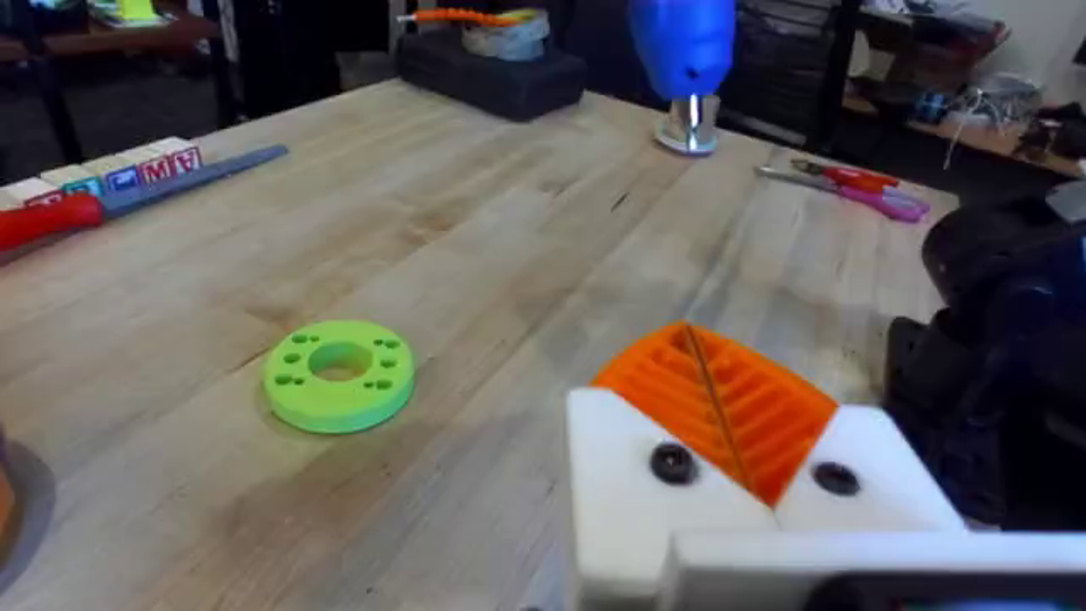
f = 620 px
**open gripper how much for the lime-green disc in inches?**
3.4 inches

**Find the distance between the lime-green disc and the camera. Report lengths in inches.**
15.8 inches

